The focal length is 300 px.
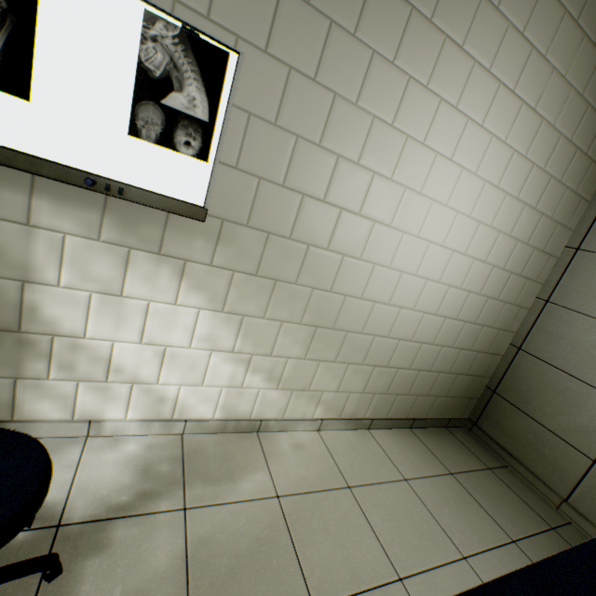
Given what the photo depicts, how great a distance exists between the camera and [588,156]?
7.58 ft

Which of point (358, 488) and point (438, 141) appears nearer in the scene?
point (438, 141)

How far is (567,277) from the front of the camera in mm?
2561

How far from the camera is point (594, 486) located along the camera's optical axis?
2199mm

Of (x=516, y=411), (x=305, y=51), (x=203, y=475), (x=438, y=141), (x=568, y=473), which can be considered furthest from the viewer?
(x=516, y=411)

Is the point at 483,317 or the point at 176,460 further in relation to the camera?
the point at 483,317

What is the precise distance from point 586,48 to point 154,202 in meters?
2.83

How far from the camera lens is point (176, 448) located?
1.76 m

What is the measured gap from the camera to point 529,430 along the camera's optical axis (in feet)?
8.56

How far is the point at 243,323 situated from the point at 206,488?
2.95 ft

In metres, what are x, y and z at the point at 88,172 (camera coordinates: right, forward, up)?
(-0.81, 1.15, 0.48)

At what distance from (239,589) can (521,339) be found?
292cm

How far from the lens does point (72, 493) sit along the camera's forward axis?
53.8 inches

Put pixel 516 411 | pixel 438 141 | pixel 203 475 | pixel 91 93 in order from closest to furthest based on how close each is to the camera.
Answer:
pixel 91 93 < pixel 203 475 < pixel 438 141 < pixel 516 411

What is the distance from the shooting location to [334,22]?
1367 millimetres

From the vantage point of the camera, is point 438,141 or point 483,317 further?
point 483,317

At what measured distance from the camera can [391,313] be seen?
217 cm

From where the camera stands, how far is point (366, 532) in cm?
165

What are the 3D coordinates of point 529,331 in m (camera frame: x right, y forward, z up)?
(2.13, 2.74, -0.31)

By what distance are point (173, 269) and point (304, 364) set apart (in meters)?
1.05

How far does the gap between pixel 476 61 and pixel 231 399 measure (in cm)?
248

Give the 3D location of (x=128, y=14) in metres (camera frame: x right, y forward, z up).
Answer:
(-0.60, 1.04, 0.99)

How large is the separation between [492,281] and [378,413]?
144cm
